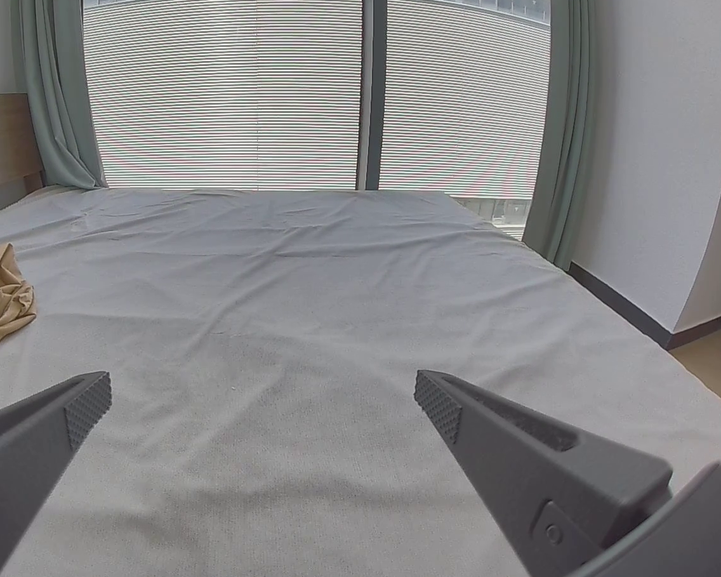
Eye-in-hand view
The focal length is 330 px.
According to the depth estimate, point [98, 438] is 31 centimeters from the camera.
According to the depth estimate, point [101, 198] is 101 centimeters from the camera.
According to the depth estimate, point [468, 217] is 124 centimeters from the camera.
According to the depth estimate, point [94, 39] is 85 centimeters from the camera.
